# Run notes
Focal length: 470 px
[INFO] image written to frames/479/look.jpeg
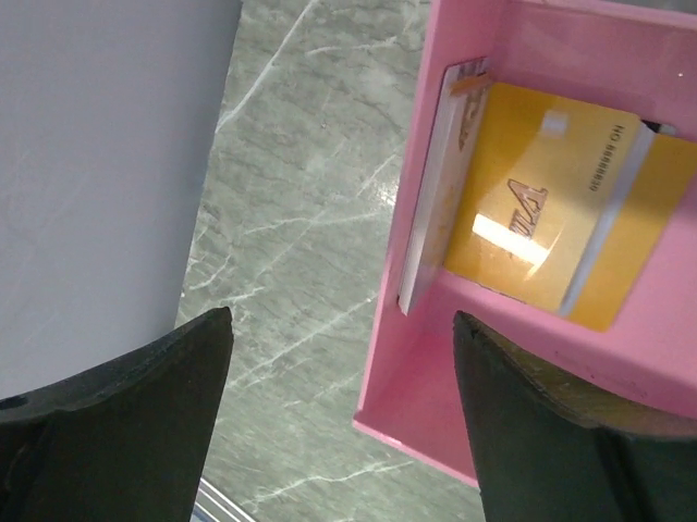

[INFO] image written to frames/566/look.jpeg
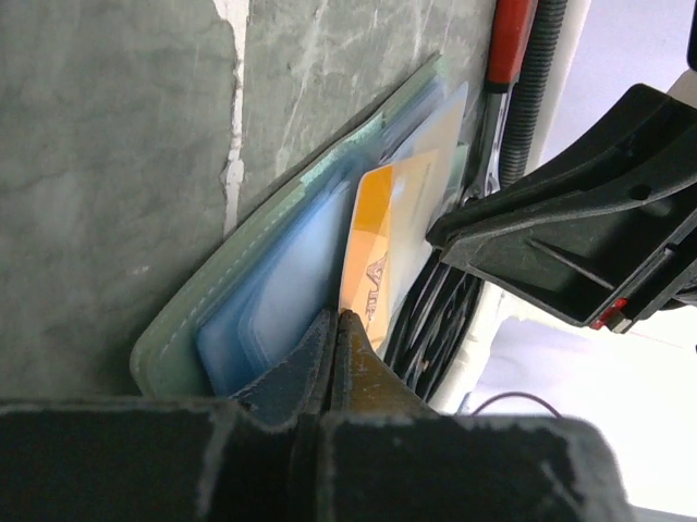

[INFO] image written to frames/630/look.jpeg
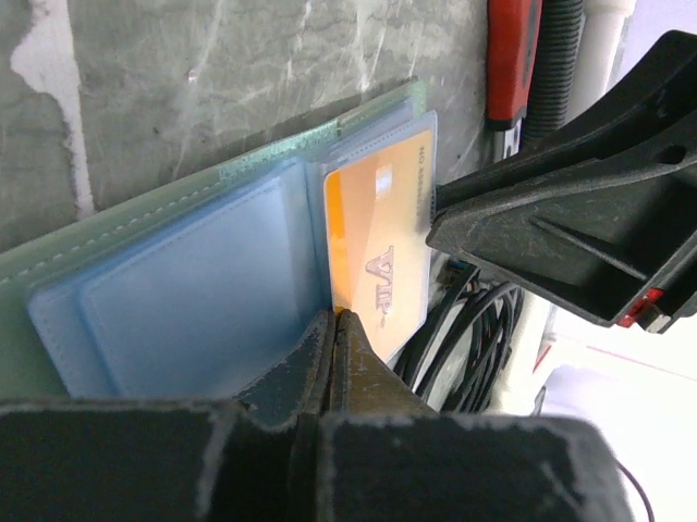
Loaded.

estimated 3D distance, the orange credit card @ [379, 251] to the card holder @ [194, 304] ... 71 mm
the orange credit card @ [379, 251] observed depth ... 161 mm
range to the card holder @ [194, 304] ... 109 mm
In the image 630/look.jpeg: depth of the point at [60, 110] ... 83 mm
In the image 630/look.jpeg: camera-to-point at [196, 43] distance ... 101 mm
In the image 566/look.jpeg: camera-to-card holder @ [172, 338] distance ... 91 mm
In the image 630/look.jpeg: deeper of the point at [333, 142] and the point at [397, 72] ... the point at [397, 72]
